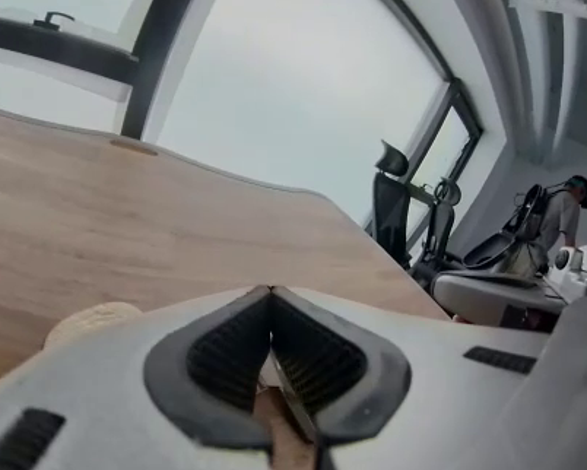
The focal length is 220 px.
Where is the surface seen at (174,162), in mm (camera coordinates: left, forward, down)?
(290, 467, -167)

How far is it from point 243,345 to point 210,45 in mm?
936

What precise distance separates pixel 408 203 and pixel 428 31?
1070mm

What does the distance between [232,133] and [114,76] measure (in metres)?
0.529

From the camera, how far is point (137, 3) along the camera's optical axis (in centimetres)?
36.5

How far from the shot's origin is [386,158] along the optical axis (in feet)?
3.861

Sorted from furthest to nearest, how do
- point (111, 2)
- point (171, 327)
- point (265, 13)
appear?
1. point (265, 13)
2. point (111, 2)
3. point (171, 327)

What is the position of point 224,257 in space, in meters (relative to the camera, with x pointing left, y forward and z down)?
(0.101, 0.321, 0.036)

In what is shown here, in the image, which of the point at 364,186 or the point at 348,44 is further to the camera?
the point at 364,186

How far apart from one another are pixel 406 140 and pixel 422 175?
0.474 metres

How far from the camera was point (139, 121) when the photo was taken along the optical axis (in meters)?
0.585

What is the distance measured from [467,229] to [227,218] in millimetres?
2846

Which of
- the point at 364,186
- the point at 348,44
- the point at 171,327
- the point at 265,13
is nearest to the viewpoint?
the point at 171,327

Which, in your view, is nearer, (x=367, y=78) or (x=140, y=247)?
(x=140, y=247)

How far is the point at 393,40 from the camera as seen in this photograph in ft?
2.815

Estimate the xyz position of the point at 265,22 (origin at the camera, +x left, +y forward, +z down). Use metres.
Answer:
(0.092, 0.599, -0.818)

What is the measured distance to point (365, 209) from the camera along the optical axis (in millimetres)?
1687

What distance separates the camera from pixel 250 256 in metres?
0.357

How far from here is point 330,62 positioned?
0.820 meters

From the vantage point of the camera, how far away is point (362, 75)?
93.3 centimetres

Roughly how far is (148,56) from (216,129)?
406 mm

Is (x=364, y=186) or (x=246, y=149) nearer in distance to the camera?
(x=246, y=149)

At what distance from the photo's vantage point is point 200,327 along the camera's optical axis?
2.80 inches
